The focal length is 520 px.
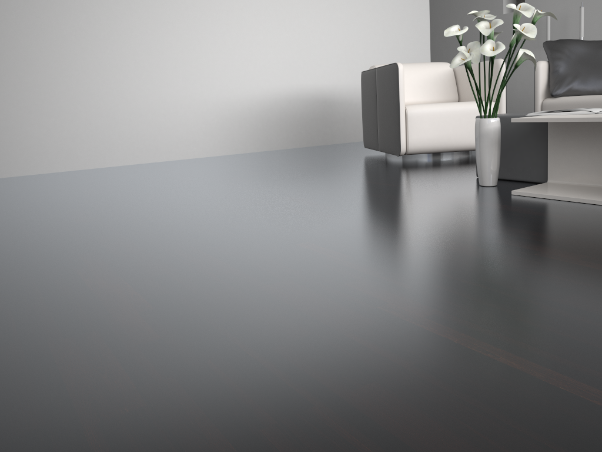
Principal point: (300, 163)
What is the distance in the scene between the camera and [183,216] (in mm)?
2028

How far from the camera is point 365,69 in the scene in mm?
5584

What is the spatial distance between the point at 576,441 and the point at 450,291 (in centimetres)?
50

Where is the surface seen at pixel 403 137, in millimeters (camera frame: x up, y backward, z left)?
(172, -3369, -668)

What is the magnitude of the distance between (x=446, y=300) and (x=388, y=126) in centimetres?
258

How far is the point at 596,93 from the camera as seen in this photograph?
3791mm

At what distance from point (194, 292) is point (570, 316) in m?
0.77

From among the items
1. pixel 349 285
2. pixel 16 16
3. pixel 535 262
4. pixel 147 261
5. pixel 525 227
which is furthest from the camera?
pixel 16 16

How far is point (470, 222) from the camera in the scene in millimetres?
1698

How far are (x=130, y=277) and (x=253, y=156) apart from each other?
315 cm

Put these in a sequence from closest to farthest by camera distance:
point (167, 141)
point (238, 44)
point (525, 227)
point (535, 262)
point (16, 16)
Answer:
point (535, 262) < point (525, 227) < point (16, 16) < point (167, 141) < point (238, 44)

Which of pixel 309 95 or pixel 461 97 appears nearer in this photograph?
pixel 461 97

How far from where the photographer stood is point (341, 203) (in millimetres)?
2132

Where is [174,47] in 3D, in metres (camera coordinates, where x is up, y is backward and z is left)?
(0.99, -4.41, 1.07)

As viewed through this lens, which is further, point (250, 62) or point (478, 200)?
point (250, 62)

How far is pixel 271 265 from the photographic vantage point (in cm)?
134

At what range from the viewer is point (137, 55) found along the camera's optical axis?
4.24 metres

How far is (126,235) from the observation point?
69.6 inches

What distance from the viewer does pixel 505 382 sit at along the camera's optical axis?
0.74 metres

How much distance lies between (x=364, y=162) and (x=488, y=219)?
1.90m

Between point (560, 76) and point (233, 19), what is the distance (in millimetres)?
2758

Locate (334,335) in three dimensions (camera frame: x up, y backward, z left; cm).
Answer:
(-30, -92, -6)

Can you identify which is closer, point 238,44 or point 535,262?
point 535,262
